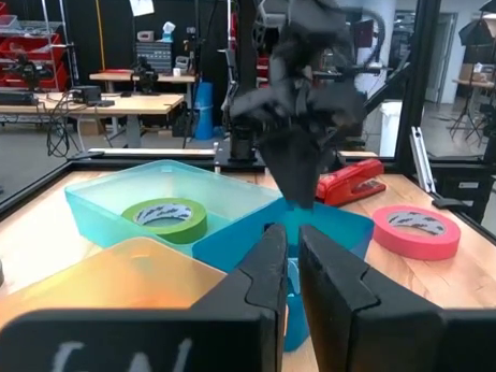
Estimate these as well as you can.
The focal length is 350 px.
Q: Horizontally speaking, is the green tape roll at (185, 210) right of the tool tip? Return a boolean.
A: false
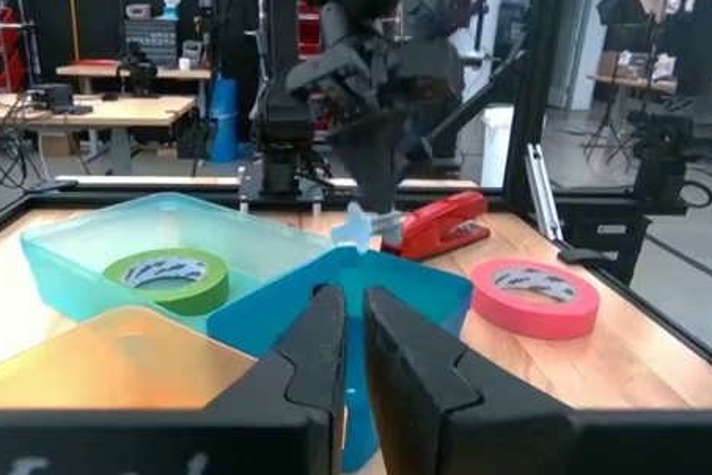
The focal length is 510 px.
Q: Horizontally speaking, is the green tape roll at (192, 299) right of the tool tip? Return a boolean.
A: false
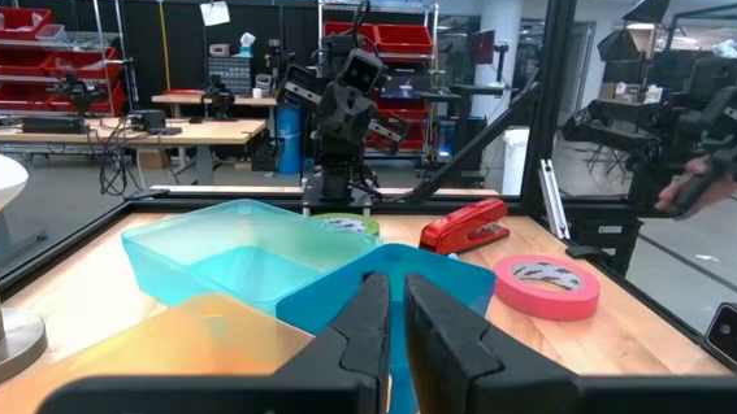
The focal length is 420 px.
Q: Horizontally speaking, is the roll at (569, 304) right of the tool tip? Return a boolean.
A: true
